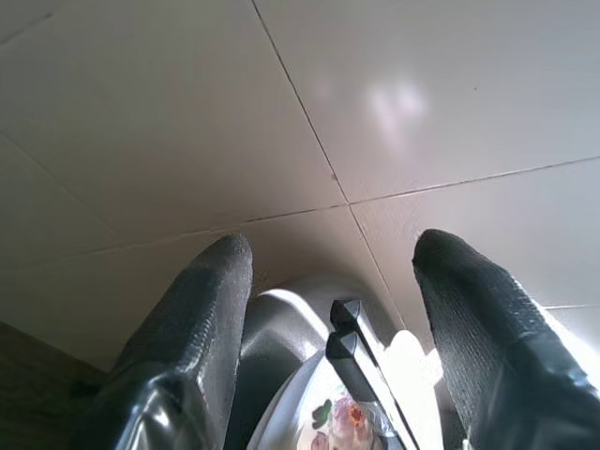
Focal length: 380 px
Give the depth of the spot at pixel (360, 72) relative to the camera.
8.9 inches

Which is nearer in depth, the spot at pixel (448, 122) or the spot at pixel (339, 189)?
the spot at pixel (448, 122)

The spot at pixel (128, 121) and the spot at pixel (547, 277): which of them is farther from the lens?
the spot at pixel (547, 277)

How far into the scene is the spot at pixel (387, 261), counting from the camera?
15.0 inches

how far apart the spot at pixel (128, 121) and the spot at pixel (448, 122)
9.0 inches

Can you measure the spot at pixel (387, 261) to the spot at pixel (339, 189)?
4.3 inches

